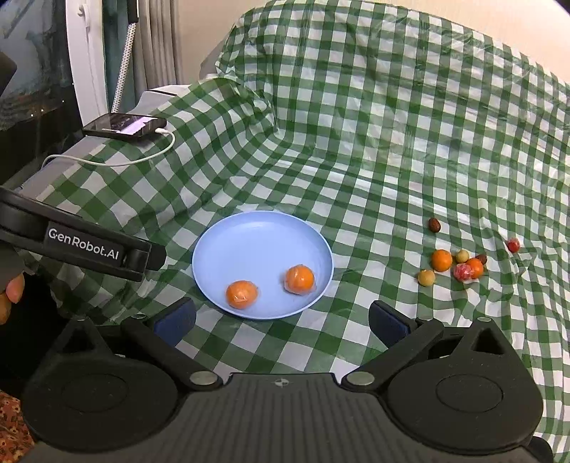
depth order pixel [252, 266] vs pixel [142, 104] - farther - pixel [142, 104]
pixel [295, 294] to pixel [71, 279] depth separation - 114 millimeters
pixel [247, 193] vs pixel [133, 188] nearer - pixel [133, 188]
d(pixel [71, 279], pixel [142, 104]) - 406 millimeters
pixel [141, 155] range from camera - 363 millimeters
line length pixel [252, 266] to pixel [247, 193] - 183 millimeters
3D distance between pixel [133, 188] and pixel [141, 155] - 61 millimeters
